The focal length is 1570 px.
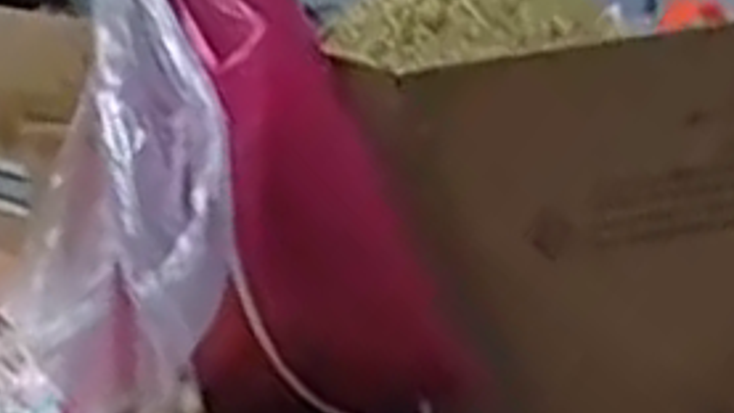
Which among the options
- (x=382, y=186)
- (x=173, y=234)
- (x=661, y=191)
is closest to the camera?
(x=173, y=234)

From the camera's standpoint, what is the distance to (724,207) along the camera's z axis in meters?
0.88

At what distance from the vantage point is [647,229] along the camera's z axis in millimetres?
878

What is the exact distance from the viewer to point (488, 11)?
124.3cm

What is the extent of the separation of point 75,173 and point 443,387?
0.23 meters

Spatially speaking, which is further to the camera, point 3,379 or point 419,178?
point 3,379

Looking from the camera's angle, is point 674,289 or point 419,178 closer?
point 419,178

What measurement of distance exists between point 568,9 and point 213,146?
0.58 m

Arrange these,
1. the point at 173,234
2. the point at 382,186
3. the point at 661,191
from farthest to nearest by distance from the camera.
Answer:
the point at 661,191 → the point at 382,186 → the point at 173,234

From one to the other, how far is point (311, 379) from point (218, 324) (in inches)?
2.66

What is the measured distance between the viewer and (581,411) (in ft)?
2.88

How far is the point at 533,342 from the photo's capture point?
86.0 centimetres

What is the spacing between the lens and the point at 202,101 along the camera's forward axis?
27.70 inches

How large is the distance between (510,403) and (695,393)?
0.13 metres

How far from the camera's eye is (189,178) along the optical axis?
0.69 meters

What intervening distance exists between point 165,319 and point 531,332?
24.4 cm

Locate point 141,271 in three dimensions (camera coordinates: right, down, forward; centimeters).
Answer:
(-9.8, 2.9, 68.2)

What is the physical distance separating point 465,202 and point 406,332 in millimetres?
74

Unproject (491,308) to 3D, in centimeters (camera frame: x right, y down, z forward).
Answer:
(6.6, 5.4, 84.6)

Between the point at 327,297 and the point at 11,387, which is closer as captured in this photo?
the point at 327,297

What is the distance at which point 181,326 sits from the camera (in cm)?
69.1

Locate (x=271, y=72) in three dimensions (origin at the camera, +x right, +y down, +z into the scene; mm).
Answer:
(-44, -62, 730)

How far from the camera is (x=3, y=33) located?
1115 mm
